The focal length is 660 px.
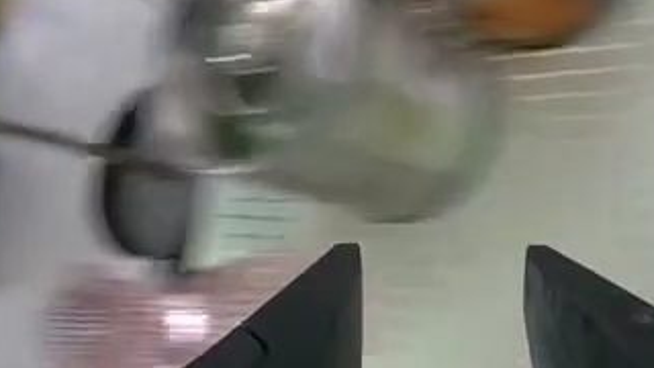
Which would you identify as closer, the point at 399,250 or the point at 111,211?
the point at 399,250

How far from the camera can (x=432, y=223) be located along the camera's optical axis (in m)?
0.266

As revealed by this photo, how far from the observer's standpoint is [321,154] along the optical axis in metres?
0.192

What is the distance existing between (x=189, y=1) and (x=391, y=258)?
128 mm

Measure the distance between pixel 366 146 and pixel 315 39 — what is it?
1.40 inches

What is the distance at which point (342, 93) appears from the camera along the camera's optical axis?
17.5 centimetres

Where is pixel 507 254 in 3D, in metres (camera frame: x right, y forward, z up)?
(0.068, 0.244, -0.026)

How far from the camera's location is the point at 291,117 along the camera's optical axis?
0.182 meters

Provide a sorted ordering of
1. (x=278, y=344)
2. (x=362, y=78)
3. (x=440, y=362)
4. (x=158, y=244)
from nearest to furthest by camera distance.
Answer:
(x=278, y=344) < (x=362, y=78) < (x=440, y=362) < (x=158, y=244)

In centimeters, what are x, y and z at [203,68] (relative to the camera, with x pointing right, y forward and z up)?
(-3.7, 20.4, 3.5)

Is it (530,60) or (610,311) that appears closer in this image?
(610,311)

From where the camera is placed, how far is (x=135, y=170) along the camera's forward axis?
477 mm

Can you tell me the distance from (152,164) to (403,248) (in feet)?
0.730

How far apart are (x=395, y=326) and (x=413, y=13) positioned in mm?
129

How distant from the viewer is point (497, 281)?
0.801 ft

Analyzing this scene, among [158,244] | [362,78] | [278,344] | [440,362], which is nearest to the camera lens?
[278,344]

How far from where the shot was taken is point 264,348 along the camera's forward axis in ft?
0.237

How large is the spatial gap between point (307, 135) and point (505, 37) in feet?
0.296

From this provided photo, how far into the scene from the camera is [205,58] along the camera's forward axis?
0.671 feet

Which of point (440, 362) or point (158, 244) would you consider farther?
point (158, 244)

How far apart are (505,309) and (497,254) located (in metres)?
0.021

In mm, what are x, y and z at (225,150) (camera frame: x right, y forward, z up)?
(-29, 194, 10)

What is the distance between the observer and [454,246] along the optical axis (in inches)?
10.15
